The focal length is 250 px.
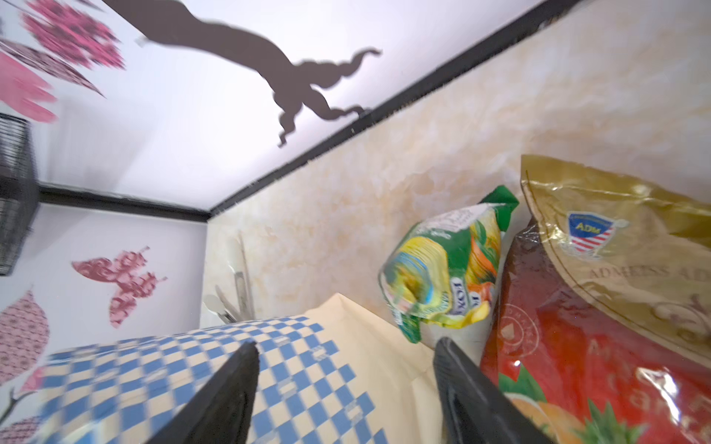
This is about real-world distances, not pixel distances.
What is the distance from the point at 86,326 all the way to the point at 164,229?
0.846 ft

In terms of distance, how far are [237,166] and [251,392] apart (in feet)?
1.767

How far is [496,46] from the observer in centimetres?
27.0

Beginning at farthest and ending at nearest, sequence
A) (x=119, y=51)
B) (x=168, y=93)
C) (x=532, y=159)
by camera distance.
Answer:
(x=168, y=93) > (x=119, y=51) > (x=532, y=159)

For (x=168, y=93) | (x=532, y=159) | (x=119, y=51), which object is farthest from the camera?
(x=168, y=93)

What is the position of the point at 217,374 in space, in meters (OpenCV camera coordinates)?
(-0.037, 0.043, 0.072)

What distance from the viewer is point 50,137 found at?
1.366 ft

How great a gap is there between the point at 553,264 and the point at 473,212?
6.3 centimetres

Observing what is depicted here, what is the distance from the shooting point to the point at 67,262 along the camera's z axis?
0.564 meters

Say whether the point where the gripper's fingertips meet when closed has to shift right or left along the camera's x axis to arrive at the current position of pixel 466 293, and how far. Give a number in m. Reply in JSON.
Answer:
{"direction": "right", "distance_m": 0.085}

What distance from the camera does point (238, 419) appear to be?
7.2 centimetres

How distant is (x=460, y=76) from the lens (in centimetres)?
28.8

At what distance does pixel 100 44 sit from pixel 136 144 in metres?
0.209

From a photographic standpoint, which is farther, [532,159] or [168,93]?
[168,93]

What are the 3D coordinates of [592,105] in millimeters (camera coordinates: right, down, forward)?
(201, -81, 202)

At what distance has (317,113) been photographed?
1.348ft

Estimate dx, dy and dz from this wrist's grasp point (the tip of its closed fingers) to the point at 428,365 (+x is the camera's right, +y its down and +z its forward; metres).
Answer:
(0.081, 0.089, 0.150)

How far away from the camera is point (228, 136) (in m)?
0.455

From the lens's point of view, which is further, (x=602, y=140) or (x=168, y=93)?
(x=168, y=93)

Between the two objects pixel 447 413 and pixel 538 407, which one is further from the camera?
pixel 538 407

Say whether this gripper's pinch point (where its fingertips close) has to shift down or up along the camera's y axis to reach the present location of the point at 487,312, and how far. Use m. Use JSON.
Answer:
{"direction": "down", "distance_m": 0.020}

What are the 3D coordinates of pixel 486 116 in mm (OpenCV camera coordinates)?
(144, -93, 256)

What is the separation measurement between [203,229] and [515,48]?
0.857 meters

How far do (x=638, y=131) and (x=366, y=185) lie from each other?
0.252 meters

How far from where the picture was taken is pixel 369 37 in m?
0.300

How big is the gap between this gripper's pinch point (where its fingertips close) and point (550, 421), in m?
0.142

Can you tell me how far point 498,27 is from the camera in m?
0.288
